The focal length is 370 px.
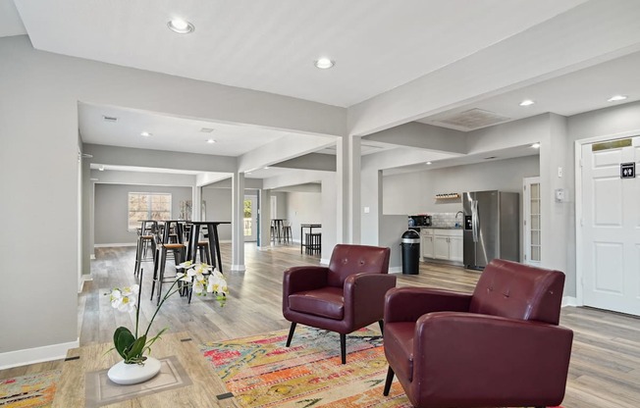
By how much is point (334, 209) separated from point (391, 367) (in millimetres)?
6541

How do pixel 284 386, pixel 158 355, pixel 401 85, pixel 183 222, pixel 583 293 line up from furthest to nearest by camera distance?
pixel 183 222 → pixel 583 293 → pixel 401 85 → pixel 284 386 → pixel 158 355

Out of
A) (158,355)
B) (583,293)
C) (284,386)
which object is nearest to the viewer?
(158,355)

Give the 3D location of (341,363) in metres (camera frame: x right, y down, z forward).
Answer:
(0.16, 1.20, 2.79)

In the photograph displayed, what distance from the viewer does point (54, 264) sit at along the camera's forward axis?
3.02 meters

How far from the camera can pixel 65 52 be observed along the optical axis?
3078 mm

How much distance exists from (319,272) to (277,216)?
13.0 metres

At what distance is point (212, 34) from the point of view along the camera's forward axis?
2787mm

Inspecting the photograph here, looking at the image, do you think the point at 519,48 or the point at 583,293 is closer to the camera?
the point at 519,48

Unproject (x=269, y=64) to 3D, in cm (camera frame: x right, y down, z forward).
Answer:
(-46, -126, 334)

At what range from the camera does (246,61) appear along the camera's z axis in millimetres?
3270

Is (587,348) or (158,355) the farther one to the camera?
(587,348)

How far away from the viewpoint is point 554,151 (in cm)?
459

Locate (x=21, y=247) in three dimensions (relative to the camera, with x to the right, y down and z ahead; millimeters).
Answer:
(-2355, 344, 2914)

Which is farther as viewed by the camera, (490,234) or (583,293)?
(490,234)

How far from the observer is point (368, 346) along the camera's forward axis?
315 cm

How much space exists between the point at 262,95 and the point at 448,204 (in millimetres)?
6343

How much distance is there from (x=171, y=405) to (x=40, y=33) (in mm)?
2892

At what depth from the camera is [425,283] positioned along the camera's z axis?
6.07 meters

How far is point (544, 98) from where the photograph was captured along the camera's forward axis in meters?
4.12

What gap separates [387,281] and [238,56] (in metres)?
2.30

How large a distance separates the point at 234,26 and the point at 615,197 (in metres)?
4.53

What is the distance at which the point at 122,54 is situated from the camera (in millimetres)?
3119
